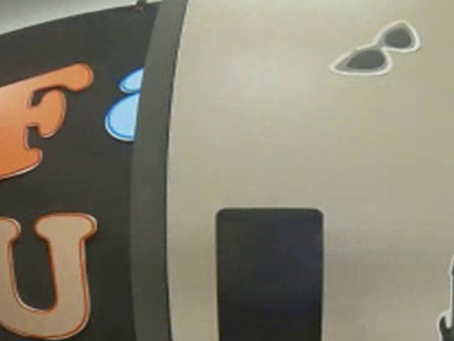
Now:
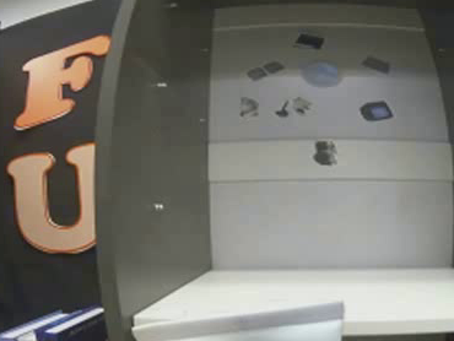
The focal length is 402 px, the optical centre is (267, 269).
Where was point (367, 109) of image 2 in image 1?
hidden
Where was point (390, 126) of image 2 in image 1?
hidden
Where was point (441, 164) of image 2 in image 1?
hidden
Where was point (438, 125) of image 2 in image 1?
hidden
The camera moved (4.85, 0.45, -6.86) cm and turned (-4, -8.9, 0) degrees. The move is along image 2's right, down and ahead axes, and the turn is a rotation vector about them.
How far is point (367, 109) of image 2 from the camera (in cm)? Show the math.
In image 1: hidden, so can't triangulate
Estimated depth ≈ 59.1 cm
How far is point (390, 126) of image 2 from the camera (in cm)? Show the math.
In image 1: hidden, so can't triangulate
Estimated depth ≈ 59.3 cm
